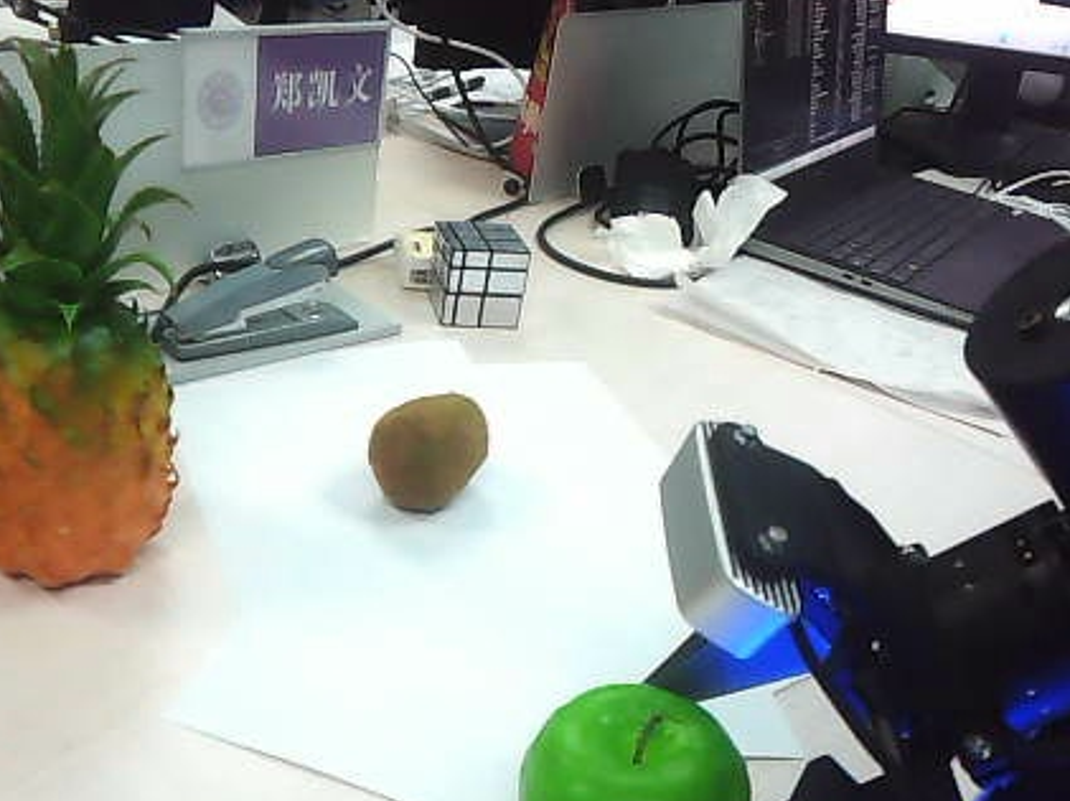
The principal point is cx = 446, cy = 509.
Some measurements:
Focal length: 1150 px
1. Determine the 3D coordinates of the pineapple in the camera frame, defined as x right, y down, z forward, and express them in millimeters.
(-159, -42, 469)
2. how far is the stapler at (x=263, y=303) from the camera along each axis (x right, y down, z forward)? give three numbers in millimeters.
(-117, -131, 737)
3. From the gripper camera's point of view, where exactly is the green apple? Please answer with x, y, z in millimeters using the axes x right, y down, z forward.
(61, 87, 379)
